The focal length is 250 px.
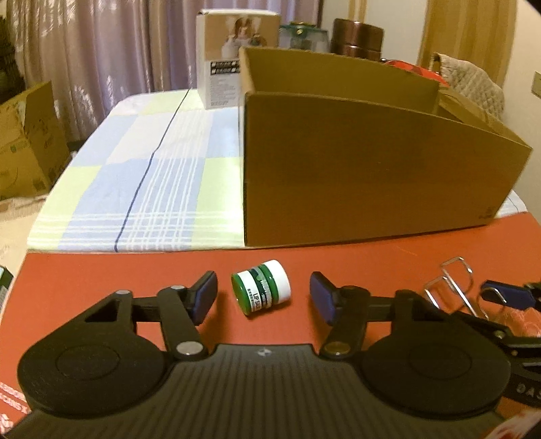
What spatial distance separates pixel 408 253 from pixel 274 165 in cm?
16.1

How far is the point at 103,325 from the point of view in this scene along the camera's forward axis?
2.43 inches

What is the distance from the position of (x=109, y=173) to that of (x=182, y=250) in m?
0.166

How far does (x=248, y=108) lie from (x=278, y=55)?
0.212 meters

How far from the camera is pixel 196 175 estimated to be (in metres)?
0.276

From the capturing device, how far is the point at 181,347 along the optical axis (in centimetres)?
6.0

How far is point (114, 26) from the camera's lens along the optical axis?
0.846 metres

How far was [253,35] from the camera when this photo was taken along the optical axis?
0.344 m

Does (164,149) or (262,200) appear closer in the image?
(262,200)

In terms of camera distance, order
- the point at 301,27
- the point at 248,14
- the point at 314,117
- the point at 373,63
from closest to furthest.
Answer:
1. the point at 314,117
2. the point at 373,63
3. the point at 248,14
4. the point at 301,27

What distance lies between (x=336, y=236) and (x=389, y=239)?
0.062 metres

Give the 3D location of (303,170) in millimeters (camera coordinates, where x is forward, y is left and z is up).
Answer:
(157, -25, 28)

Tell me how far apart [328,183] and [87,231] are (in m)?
0.226

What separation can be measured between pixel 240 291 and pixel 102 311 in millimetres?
93

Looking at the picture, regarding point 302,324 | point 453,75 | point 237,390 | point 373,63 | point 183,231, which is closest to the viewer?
point 237,390

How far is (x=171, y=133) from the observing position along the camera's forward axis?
0.347 metres

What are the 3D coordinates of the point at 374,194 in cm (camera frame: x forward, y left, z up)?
(17.8, -8.4, 1.6)

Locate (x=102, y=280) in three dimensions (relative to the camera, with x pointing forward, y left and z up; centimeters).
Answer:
(17.4, 13.5, -5.4)

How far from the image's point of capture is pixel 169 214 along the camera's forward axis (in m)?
0.231

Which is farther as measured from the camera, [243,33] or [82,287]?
[243,33]

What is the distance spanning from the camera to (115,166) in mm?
284

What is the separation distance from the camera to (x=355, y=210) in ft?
0.622

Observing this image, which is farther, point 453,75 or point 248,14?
point 453,75
